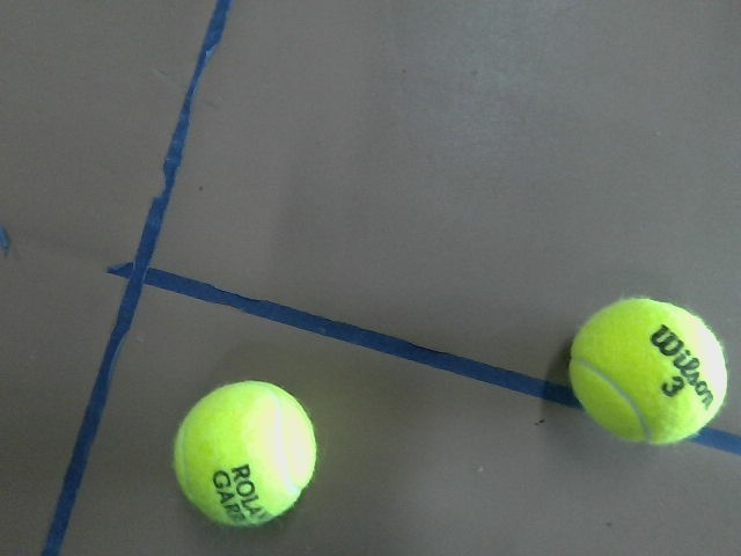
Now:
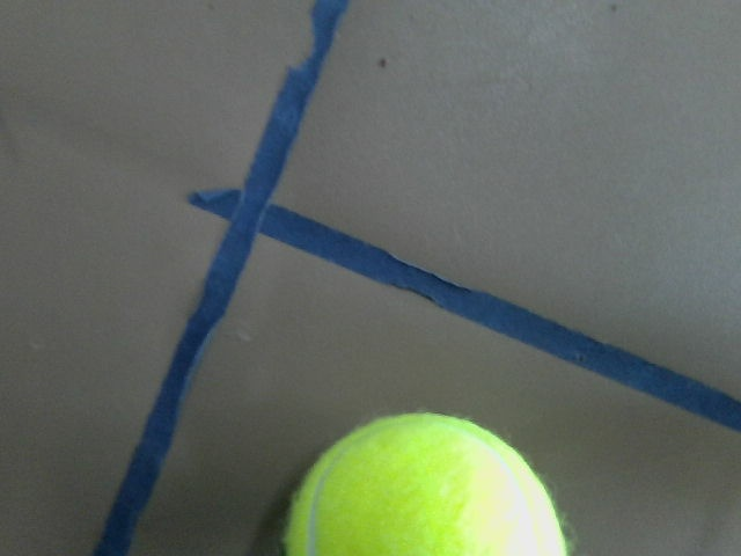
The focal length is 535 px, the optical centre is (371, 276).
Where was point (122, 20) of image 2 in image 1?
[67, 183]
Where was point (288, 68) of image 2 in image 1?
[152, 197]
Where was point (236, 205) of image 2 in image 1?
[131, 270]
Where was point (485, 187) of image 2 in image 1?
[261, 245]
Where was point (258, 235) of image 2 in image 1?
[144, 285]
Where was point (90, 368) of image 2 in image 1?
[61, 366]
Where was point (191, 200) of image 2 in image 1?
[107, 271]
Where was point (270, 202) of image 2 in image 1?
[148, 266]
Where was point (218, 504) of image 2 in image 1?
[133, 434]
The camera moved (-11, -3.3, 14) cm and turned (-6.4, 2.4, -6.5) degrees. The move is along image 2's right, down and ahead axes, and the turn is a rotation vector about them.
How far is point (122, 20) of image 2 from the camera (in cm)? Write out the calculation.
In image 1: (67, 183)
Lens distortion: small
Without the rotation = (67, 183) rotated by (6.4, -2.4, 6.5) degrees = (44, 79)
Parallax in x = 44 - 122 = -78 px
Pixels from centre = 44 - 371 = -327 px
Depth = (focal length * move right - pixels from centre * move ahead) / parallax = (535 * (-11) - (-327) * 14) / (-78) = (-5885 - (-4578)) / (-78) = -1307 / (-78) = 16.8 cm
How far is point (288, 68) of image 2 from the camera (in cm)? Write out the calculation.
In image 1: (152, 197)
Lens distortion: small
Without the rotation = (152, 197) rotated by (6.4, -2.4, 6.5) degrees = (134, 106)
Parallax in x = 134 - 288 = -154 px
Pixels from centre = 134 - 371 = -237 px
Depth = (focal length * move right - pixels from centre * move ahead) / parallax = (535 * (-11) - (-237) * 14) / (-154) = (-5885 - (-3318)) / (-154) = -2567 / (-154) = 16.7 cm
